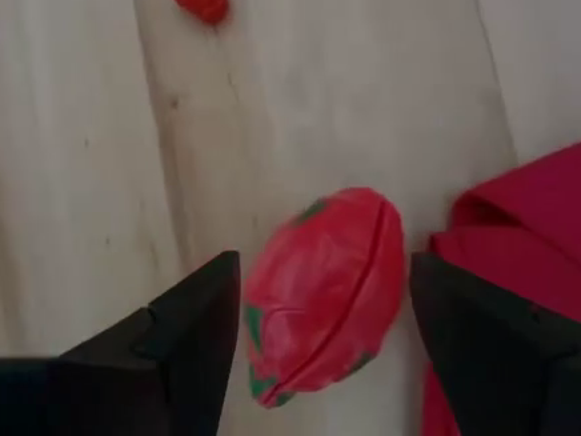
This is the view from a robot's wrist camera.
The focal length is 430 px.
**Question:** What tool-frame translation puts the tip on the red strawberry-shaped toy @ (x=323, y=294)?
**Answer:** 0 millimeters to the left, 9 millimeters down and 6 millimeters forward

